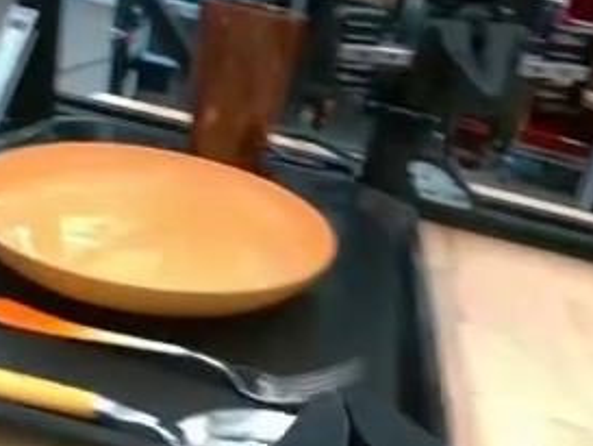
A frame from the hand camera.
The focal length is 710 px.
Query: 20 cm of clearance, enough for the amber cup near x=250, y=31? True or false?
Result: true
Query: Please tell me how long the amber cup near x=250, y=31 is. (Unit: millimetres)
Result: Roughly 127 mm.
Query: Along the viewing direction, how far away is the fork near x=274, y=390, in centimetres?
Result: Depth: 37.4 cm.
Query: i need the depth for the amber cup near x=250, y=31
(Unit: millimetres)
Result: 545 mm from the camera.
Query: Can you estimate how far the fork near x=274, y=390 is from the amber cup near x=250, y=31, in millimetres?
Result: Close to 306 mm.
